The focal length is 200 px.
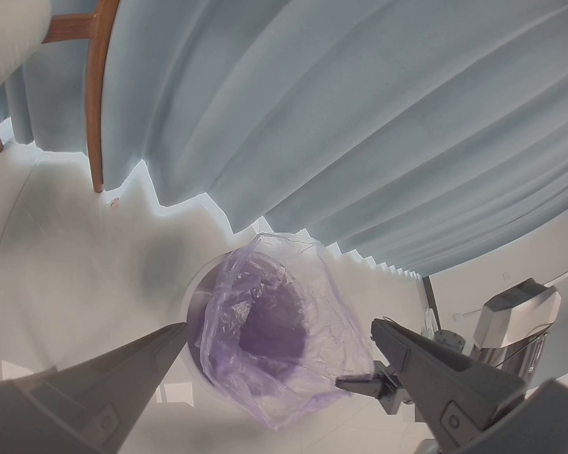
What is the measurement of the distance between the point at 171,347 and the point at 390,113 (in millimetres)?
363

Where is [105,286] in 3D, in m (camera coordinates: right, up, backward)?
(-0.379, -0.127, -0.310)

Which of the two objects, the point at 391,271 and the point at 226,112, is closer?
the point at 226,112

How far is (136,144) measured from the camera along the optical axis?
36.5 cm

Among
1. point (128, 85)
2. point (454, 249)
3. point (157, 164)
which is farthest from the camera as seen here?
point (454, 249)

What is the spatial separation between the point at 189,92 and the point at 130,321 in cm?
46.5

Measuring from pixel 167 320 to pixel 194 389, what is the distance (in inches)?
6.78

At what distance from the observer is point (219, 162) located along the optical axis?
0.44m

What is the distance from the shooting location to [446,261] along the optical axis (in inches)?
56.81

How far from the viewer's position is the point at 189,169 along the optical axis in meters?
0.36

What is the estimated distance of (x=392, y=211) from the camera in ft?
1.88

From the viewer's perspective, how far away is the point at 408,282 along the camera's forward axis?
5.164 ft

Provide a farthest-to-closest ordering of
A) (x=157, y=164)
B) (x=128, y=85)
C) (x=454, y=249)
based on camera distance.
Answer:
(x=454, y=249)
(x=157, y=164)
(x=128, y=85)

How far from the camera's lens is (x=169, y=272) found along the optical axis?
0.42m

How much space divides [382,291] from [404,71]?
1211 millimetres

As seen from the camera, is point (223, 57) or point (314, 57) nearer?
point (223, 57)

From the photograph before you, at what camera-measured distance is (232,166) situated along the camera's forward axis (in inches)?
18.32

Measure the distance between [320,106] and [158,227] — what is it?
46.0 centimetres

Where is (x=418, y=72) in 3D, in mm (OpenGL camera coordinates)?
(198, 224, -205)

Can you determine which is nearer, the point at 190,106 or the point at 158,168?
the point at 190,106

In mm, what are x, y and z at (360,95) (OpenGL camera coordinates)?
(123, 207, -263)

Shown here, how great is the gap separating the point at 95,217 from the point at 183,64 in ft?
1.26

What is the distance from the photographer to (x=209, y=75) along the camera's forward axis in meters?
0.23
